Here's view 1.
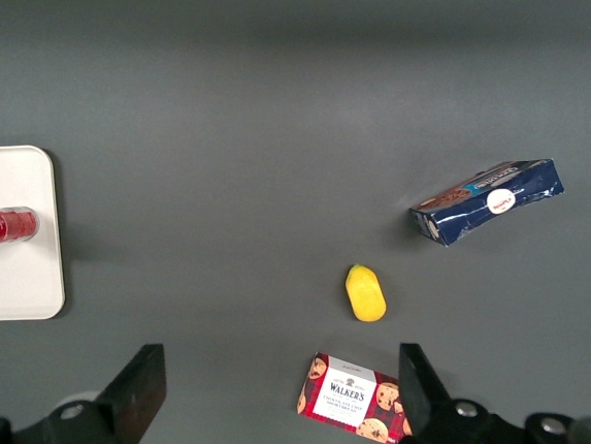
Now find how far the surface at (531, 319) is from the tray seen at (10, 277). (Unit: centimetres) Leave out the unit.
78.5
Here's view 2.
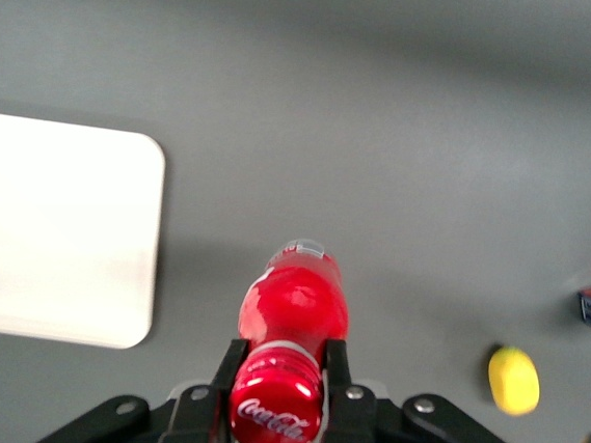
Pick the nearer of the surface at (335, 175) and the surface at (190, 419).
surface at (190, 419)
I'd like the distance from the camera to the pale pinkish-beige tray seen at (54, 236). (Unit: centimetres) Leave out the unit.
47.1
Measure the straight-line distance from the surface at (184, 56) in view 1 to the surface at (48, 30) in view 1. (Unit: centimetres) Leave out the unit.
20.1
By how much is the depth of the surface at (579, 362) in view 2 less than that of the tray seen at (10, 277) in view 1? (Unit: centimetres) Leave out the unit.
12.5
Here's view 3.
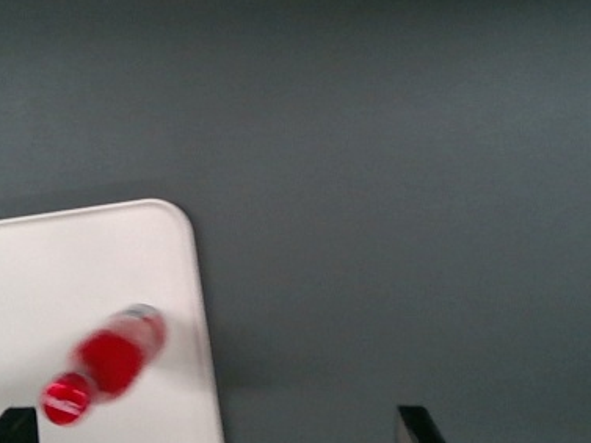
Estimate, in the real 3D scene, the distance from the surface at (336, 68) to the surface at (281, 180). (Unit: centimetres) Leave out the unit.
10.3
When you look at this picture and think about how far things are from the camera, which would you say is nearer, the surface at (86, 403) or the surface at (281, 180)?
surface at (86, 403)
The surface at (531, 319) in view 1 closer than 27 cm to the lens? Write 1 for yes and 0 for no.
0
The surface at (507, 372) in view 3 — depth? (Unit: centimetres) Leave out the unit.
51.7
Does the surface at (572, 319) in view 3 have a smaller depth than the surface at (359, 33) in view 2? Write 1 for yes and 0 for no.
0
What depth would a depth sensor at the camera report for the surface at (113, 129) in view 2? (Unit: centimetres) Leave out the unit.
45.4
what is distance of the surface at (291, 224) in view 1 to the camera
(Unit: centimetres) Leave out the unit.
58.0
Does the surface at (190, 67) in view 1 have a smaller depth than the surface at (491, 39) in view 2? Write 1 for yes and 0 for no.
0
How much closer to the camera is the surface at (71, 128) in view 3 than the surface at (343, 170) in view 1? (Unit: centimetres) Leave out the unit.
7.8
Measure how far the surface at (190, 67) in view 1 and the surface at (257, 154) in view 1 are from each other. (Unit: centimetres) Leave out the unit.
15.5
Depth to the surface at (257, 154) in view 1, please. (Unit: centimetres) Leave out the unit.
57.2
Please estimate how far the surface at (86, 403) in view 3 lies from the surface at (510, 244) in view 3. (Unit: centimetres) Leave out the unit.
35.2
